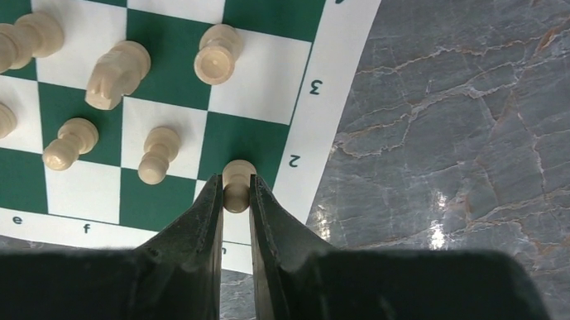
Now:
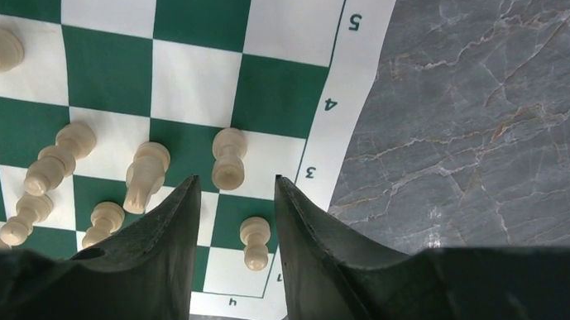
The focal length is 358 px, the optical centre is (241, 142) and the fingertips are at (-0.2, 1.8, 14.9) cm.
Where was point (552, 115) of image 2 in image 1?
out of view
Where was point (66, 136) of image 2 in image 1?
[26, 22]
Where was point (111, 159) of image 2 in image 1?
[81, 61]
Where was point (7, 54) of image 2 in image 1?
out of view
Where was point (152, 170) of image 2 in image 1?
[125, 62]
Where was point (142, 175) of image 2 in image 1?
[111, 63]
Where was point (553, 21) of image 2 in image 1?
out of view
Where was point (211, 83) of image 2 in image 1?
out of view
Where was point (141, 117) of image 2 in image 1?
[117, 7]
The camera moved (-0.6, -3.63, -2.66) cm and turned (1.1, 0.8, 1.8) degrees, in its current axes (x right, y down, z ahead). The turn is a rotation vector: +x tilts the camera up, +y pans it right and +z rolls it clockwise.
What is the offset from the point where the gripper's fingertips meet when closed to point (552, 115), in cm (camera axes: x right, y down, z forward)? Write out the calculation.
In image 1: out of view, so can't triangulate
Estimated depth ≈ 16.7 cm
Right of the camera ≈ 14.7 cm
Down from the camera ≈ -1.3 cm
From the fingertips = (right, down, depth) − fingertips = (14.7, -1.3, 16.7) − (-0.2, 1.8, 14.9) = (14.9, -3.1, 1.8) cm
Is that point where the fingertips would close? no
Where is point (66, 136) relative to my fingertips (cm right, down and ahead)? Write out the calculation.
In image 1: (26, 22)
Lens distortion: small
Without the rotation = (26, 22) rotated by (-1.1, -0.8, -1.8) degrees = (17, 35)
Shift in y = 35 − 136 = -101 px
Pixels from centre = 35 − 142 = -107 px
Depth = (focal length × move down − pixels from centre × move ahead) / shift = (358 × (-3.63) − (-107) × (-2.66)) / (-101) = (-1299.54 − 284.62) / (-101) = -1584.16 / (-101) = 15.7 cm
Right of the camera = (x − centre x) × depth / focal length = (66 − 241) × 15.7 / 358 = -7.7 cm
Down from the camera = (y − centre y) × depth / focal length = (136 − 142) × 15.7 / 358 = -0.3 cm
From the fingertips = (right, down, depth) − fingertips = (-7.7, -0.3, 15.7) − (-0.2, 1.8, 14.9) = (-7.5, -2.1, 0.8) cm
Is that point where the fingertips would close? no
